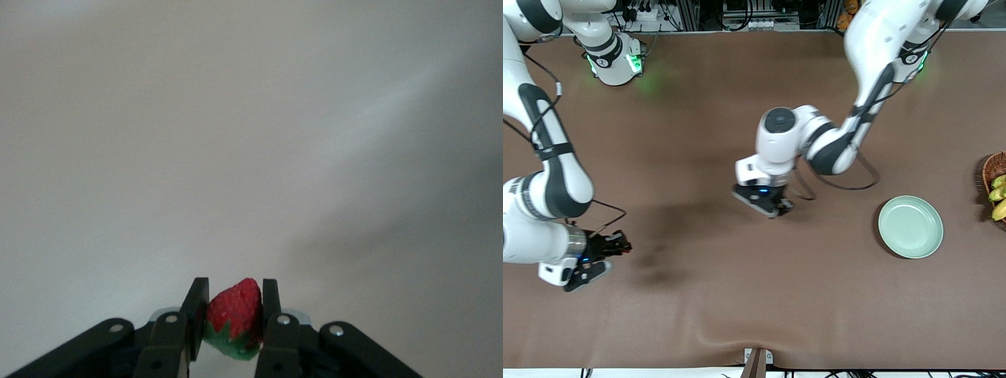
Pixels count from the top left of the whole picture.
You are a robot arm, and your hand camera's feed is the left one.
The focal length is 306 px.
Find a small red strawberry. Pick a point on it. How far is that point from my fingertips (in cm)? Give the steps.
Where the fingertips would meet: pixel (235, 307), depth: about 16.4 cm
Small red strawberry: pixel (234, 317), depth: about 12.7 cm
Forward = object depth - fingertip depth = 12.7 - 16.4 = -3.7 cm
Right of the fingertips: about 0.2 cm
Down from the fingertips: about -1.0 cm
Distance = sqrt(forward^2 + right^2 + down^2) = sqrt((-3.7)^2 + 0.2^2 + (-1.0)^2) = 3.8 cm
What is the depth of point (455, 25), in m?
0.250
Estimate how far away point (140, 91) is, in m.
0.284
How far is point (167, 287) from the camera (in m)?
0.263
